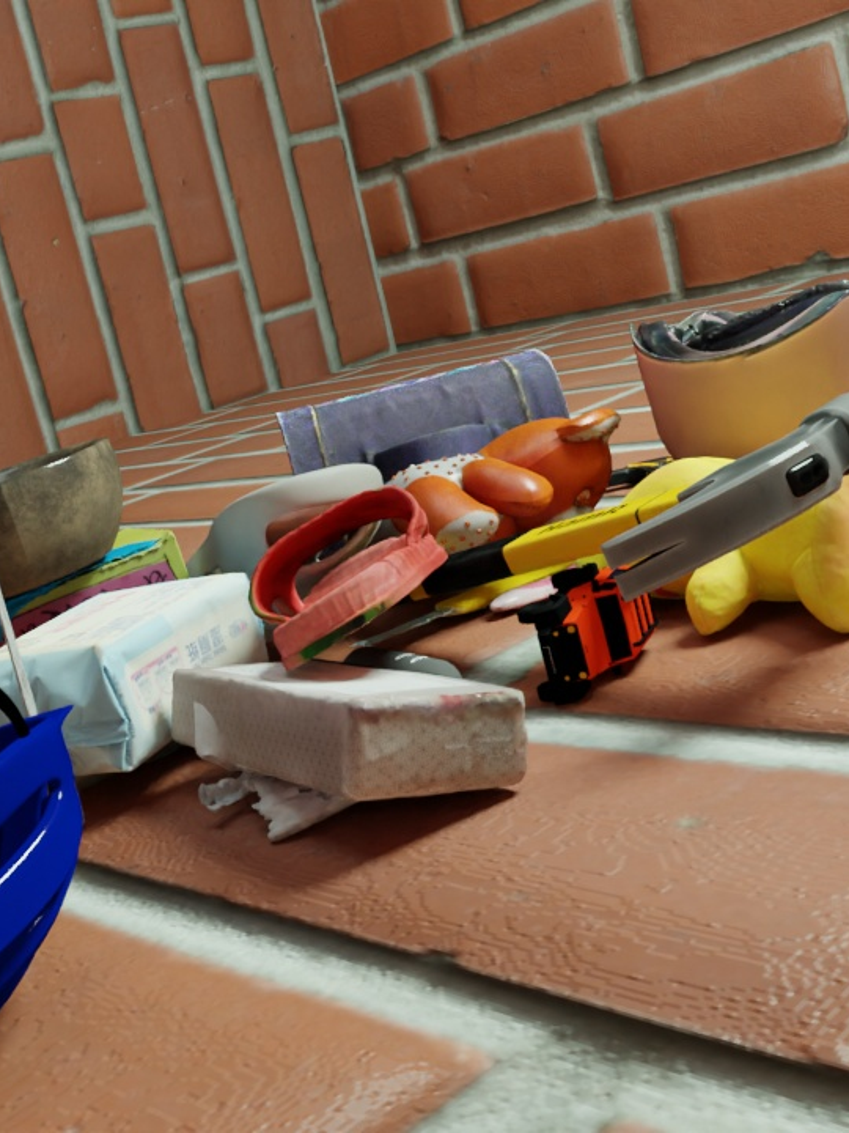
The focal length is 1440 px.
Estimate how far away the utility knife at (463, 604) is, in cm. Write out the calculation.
Opposite edges: (358, 640), (569, 566)
Actual span across the view: about 14.4 cm
Span in the image = sqrt((569 - 358)^2 + (640 - 566)^2) = 224 px
Distance from the camera = focal length * actual span / span in the image = 1440 * 14.4 / 224 = 92.6 cm
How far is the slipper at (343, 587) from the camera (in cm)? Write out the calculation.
Opposite edges: (259, 616), (424, 512)
Actual span across the view: about 10.3 cm
Span in the image = sqrt((424 - 259)^2 + (616 - 512)^2) = 195 px
Distance from the camera = focal length * actual span / span in the image = 1440 * 10.3 / 195 = 76.1 cm
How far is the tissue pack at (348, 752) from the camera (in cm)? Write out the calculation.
Opposite edges: (171, 736), (524, 700)
Actual span across the view: about 16.4 cm
Span in the image = sqrt((524 - 171)^2 + (736 - 700)^2) = 355 px
Distance from the camera = focal length * actual span / span in the image = 1440 * 16.4 / 355 = 66.5 cm
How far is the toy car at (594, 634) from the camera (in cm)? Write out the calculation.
Opposite edges: (538, 642), (653, 612)
Actual span across the view: about 6.0 cm
Span in the image = sqrt((653 - 538)^2 + (642 - 612)^2) = 119 px
Distance from the camera = focal length * actual span / span in the image = 1440 * 6.0 / 119 = 72.6 cm
